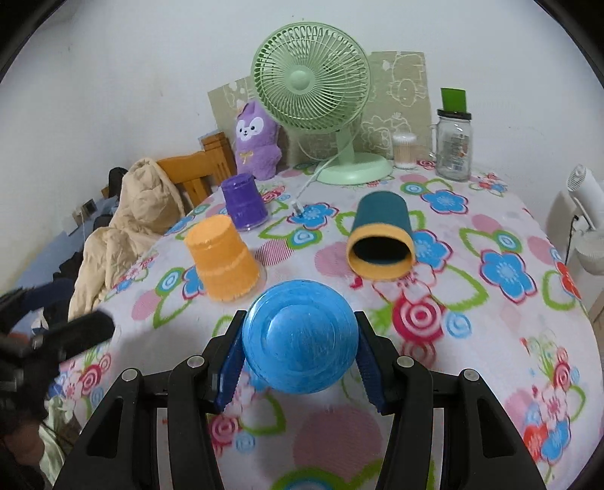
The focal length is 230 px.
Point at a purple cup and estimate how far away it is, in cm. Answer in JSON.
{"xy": [246, 208], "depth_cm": 34.4}
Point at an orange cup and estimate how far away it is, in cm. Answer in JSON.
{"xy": [227, 269], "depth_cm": 22.1}
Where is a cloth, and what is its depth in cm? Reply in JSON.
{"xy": [489, 300], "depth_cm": 16.6}
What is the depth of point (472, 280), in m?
0.19
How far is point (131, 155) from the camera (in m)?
0.76
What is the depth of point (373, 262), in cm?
24.0
